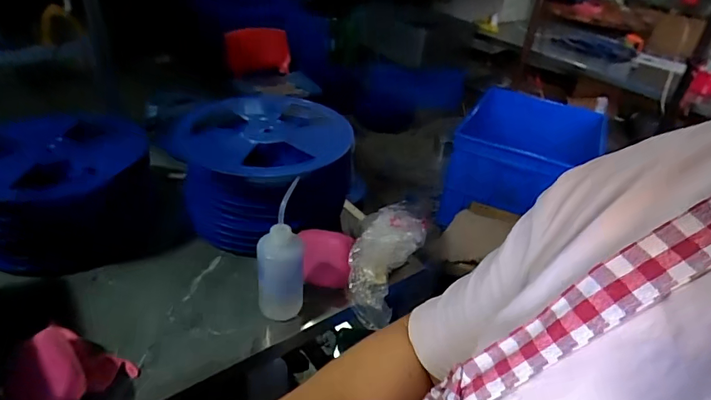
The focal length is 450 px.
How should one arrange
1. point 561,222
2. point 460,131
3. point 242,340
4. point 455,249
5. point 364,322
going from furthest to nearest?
point 460,131
point 455,249
point 364,322
point 242,340
point 561,222

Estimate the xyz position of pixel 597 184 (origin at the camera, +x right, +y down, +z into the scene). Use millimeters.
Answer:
(128, -8, 237)

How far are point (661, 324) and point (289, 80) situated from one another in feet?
7.068

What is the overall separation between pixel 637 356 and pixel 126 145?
0.929m

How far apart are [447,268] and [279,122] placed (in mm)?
543

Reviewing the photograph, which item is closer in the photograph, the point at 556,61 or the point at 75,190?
the point at 75,190

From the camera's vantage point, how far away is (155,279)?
0.829 m

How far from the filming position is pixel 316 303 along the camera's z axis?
2.465 ft

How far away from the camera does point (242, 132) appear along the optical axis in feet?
2.766

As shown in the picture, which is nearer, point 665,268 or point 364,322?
point 665,268

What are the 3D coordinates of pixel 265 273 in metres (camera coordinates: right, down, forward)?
(-0.136, 0.112, 0.680)

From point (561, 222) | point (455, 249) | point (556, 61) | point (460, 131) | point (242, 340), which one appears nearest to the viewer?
point (561, 222)

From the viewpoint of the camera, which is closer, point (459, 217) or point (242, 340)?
point (242, 340)

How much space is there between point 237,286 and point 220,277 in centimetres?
4.1

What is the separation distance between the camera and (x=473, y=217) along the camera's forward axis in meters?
1.308

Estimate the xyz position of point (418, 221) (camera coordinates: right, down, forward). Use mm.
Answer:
(119, 41, 848)

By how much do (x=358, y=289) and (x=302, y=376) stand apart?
510mm

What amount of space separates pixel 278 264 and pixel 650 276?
20.96 inches

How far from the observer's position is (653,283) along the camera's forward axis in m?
0.185

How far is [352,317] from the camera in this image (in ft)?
2.503

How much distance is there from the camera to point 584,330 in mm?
197

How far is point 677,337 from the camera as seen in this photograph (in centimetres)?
17.3

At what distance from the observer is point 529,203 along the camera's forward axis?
5.131ft
